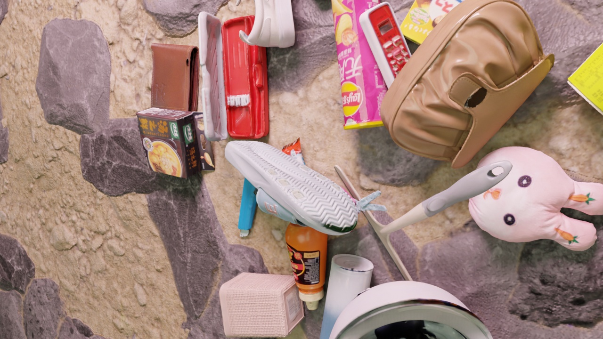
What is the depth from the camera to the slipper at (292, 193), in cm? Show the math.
Edges: (224, 154), (356, 224)
Actual size parallel to the image plane ≈ 22.2 cm
Size in the image = sqrt((356 - 224)^2 + (224 - 154)^2) = 149 px
Focal length ≈ 430 px
Depth = focal length * actual size / size in the image = 430 * 22.2 / 149 = 64.1 cm
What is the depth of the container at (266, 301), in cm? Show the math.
Edges: (220, 304), (303, 304)
Actual size parallel to the image plane ≈ 13.8 cm
Size in the image = 303 - 220 = 83 px
Depth = focal length * actual size / size in the image = 430 * 13.8 / 83 = 71.5 cm
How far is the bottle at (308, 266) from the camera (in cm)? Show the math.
Edges: (312, 228), (308, 309)
Actual size parallel to the image plane ≈ 13.0 cm
Size in the image = sqrt((312 - 308)^2 + (309 - 228)^2) = 81 px
Depth = focal length * actual size / size in the image = 430 * 13.0 / 81 = 69.0 cm
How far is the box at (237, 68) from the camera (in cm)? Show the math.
Edges: (235, 17), (242, 139)
Actual size parallel to the image plane ≈ 19.6 cm
Size in the image = sqrt((242 - 235)^2 + (139 - 17)^2) = 122 px
Depth = focal length * actual size / size in the image = 430 * 19.6 / 122 = 69.1 cm
